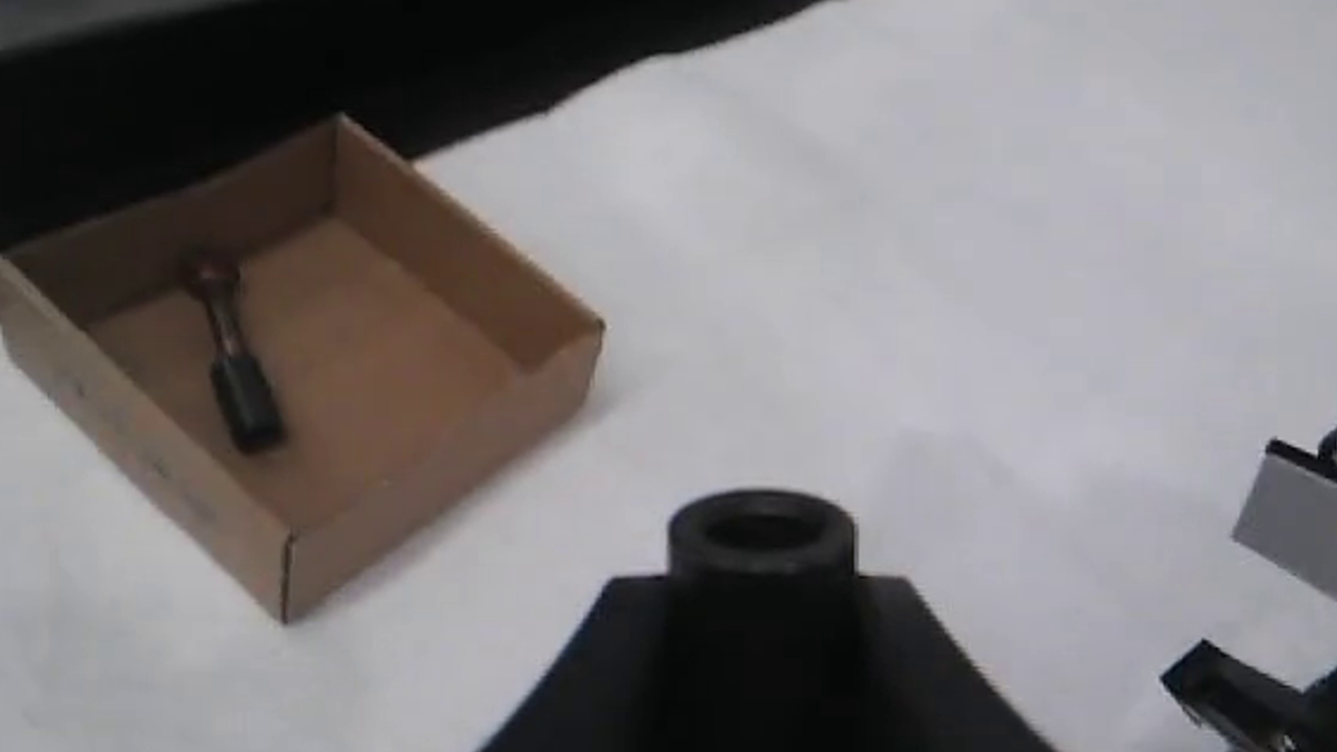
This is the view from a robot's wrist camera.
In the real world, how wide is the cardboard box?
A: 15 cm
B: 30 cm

A

